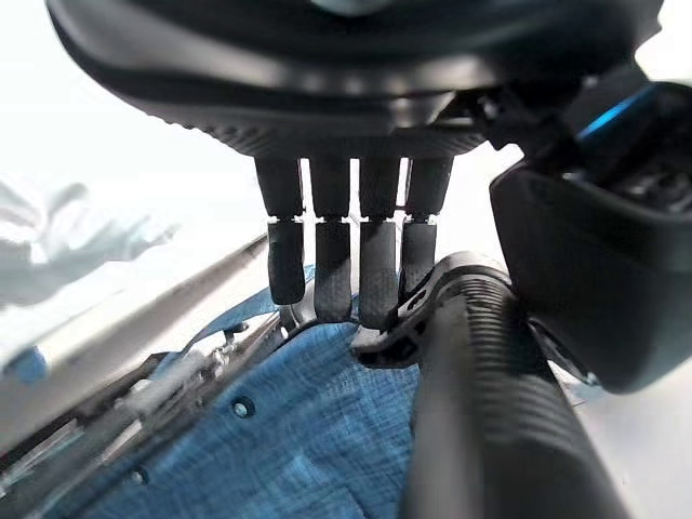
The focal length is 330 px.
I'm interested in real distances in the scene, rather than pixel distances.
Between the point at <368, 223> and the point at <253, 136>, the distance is 2.2 in.
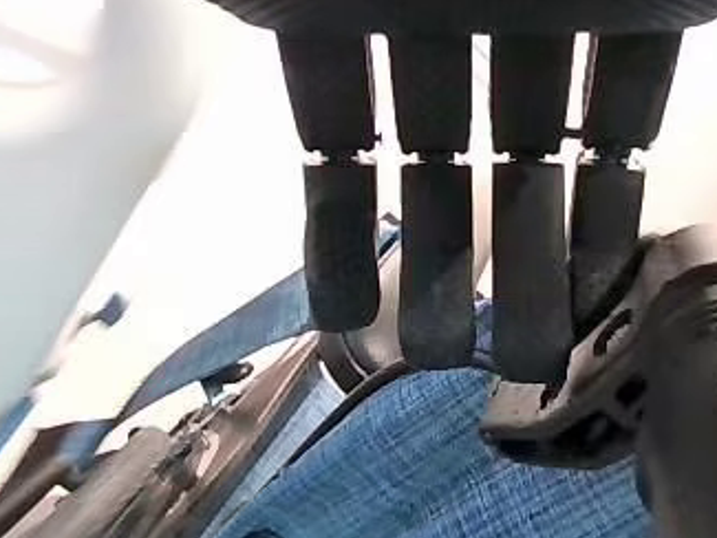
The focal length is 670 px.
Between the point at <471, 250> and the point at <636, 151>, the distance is 1.3 in.
